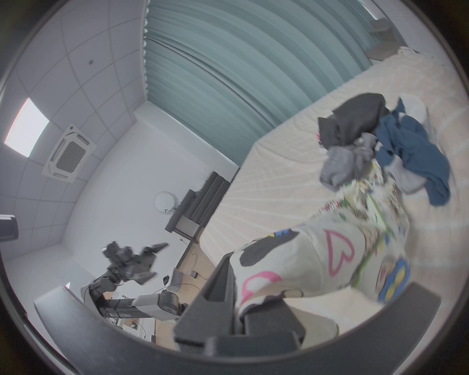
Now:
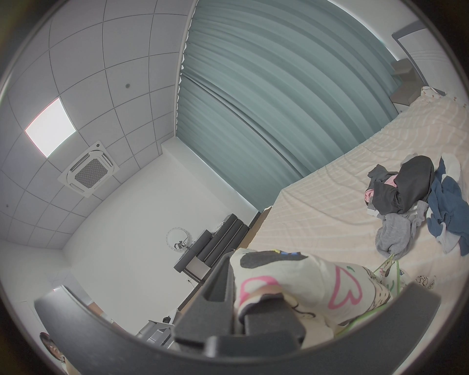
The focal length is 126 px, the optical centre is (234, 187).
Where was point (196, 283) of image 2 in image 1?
[188, 241]
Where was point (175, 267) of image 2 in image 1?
[166, 228]
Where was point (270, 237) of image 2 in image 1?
[241, 185]
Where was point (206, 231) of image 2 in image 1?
[190, 190]
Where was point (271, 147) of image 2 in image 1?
[243, 100]
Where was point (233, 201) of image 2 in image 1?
[213, 159]
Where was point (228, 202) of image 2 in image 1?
[209, 160]
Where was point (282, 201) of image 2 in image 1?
[253, 152]
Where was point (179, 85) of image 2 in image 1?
[144, 48]
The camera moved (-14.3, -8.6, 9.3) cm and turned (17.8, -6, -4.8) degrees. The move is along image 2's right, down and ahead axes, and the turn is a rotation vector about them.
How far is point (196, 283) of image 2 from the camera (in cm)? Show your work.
In image 1: (188, 241)
Lens distortion: too large to triangulate
Depth ≈ 225.3 cm
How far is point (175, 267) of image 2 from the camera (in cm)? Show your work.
In image 1: (166, 228)
Lens distortion: too large to triangulate
Depth ≈ 197.0 cm
